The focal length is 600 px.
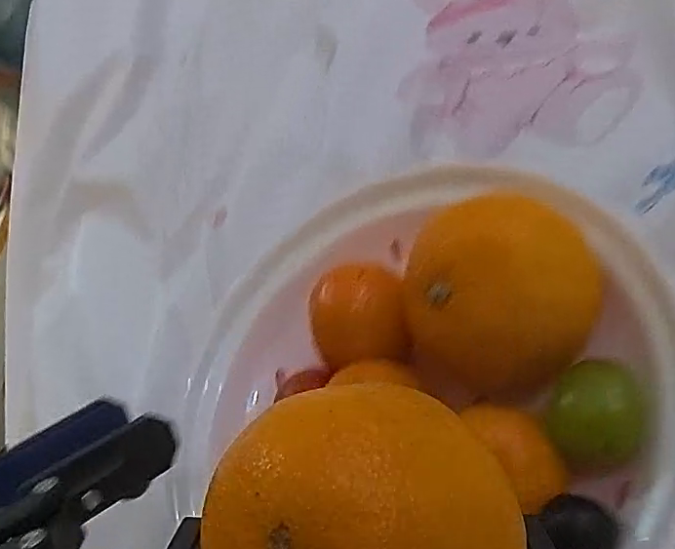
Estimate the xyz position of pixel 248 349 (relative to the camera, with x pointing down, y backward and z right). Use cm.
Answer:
(3.1, -25.2, -3.8)

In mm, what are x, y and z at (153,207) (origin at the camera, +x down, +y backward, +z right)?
(-43, -353, -111)

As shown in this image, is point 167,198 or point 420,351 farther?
point 167,198

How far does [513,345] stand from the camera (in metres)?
0.164

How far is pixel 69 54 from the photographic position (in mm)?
424

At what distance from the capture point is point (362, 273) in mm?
212

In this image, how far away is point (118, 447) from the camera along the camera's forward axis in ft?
0.535

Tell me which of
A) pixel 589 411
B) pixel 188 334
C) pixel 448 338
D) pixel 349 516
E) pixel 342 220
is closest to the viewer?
pixel 349 516

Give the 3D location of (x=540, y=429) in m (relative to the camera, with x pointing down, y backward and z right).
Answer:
(0.043, -0.162, 0.059)

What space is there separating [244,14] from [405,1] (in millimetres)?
135

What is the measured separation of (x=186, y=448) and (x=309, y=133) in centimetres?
16.3

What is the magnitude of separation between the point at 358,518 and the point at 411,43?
10.40 inches

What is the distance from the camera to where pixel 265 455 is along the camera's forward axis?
3.78 inches

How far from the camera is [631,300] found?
167 mm

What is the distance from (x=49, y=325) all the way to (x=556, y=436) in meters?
0.310

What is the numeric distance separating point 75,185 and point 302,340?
0.236m

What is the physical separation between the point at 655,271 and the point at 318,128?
0.185 meters

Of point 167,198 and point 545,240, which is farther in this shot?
point 167,198

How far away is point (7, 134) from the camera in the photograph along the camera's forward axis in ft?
2.386

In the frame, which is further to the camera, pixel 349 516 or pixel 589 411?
pixel 589 411

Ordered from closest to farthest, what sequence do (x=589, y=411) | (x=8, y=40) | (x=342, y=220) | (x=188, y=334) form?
(x=589, y=411) → (x=342, y=220) → (x=188, y=334) → (x=8, y=40)

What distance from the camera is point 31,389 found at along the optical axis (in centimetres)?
32.9

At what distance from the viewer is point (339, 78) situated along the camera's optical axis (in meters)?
0.307
